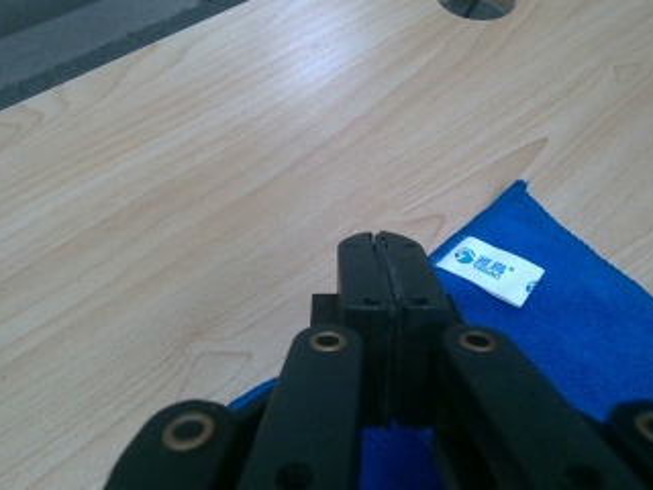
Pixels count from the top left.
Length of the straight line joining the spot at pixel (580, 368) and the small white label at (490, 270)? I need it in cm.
I get 4.7 centimeters.
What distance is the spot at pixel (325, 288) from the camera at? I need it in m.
I'd estimate 0.177 meters.
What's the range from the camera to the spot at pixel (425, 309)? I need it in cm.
Roughly 8.3 centimeters.
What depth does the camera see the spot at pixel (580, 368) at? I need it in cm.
That's 15.7 centimeters.
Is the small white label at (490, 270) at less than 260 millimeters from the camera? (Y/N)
Y
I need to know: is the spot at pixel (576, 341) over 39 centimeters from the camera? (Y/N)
N
